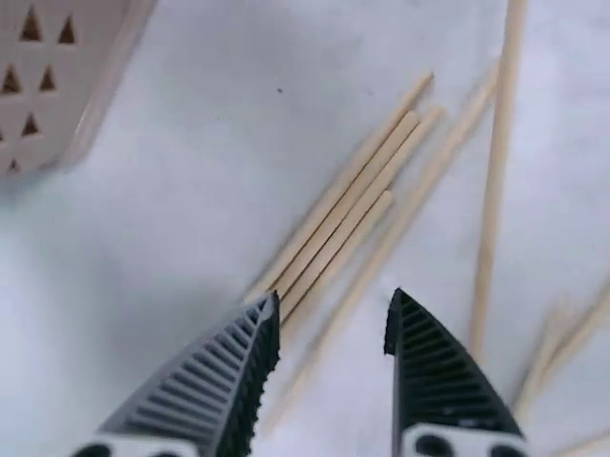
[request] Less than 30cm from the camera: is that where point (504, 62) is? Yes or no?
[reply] yes
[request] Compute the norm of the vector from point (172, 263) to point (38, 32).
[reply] roughly 9.4cm
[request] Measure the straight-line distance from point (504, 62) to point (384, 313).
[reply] roughly 10.7cm
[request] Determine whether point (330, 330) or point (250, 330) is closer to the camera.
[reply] point (250, 330)
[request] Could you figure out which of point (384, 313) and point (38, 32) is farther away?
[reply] point (384, 313)
